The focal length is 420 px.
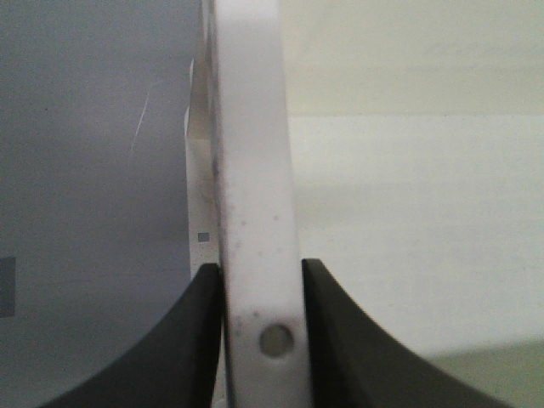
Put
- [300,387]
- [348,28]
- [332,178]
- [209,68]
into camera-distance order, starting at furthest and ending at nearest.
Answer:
1. [332,178]
2. [348,28]
3. [209,68]
4. [300,387]

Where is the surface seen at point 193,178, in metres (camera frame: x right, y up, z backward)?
(-0.061, 0.006, -0.369)

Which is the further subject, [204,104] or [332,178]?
[332,178]

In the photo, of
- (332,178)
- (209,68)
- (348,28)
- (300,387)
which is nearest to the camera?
(300,387)

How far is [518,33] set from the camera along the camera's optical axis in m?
0.235

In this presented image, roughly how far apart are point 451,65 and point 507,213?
0.153 meters

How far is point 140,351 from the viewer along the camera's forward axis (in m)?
0.075

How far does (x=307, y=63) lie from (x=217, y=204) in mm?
156

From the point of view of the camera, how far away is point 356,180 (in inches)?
13.08

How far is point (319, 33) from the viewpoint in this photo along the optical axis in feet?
0.643

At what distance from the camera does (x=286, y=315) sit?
0.086 m

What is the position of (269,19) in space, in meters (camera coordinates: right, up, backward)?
(0.002, 0.039, -0.099)

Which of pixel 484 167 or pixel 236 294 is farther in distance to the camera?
pixel 484 167

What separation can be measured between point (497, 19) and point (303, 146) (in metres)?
0.155

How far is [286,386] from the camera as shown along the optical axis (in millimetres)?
82

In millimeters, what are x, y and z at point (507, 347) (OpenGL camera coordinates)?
(190, -125, -327)

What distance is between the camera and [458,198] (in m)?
0.347

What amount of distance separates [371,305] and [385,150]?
4.82 inches

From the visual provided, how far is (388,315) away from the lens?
1.029 ft

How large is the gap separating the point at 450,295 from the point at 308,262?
0.847 feet

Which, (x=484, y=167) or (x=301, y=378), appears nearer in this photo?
(x=301, y=378)

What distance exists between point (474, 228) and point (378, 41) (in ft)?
0.666

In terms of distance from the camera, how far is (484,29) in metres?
0.225
